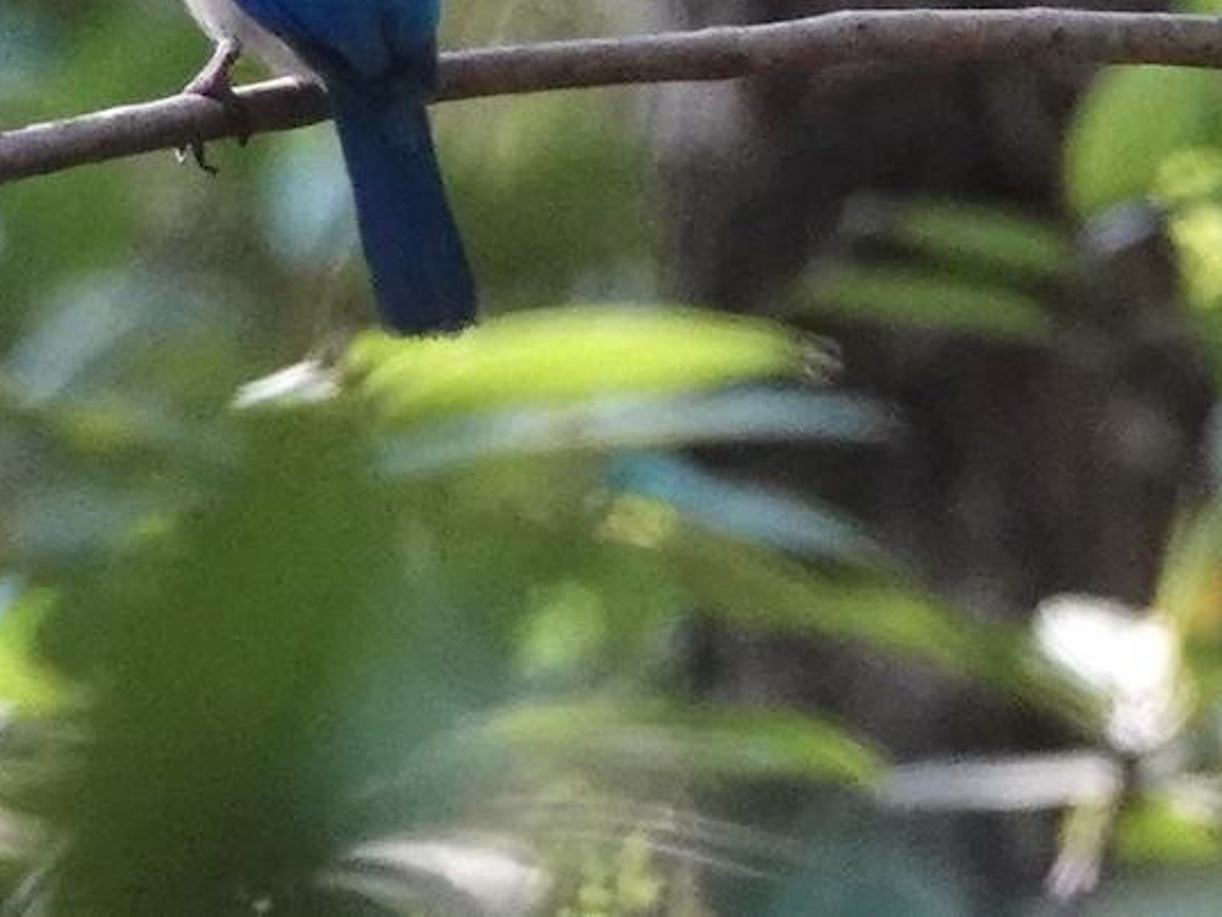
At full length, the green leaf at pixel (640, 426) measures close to 107 mm.
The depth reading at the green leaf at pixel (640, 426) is 999 mm.
